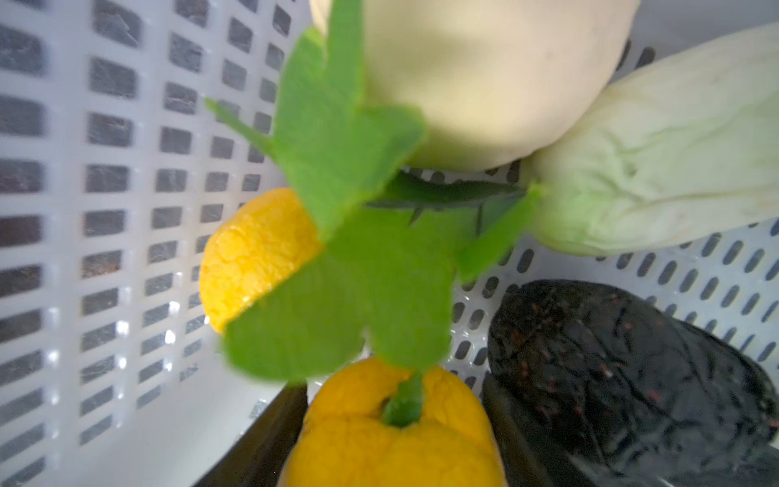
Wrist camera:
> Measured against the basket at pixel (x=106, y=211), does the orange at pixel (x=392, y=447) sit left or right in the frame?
Right
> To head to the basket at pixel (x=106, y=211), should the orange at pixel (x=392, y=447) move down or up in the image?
Up
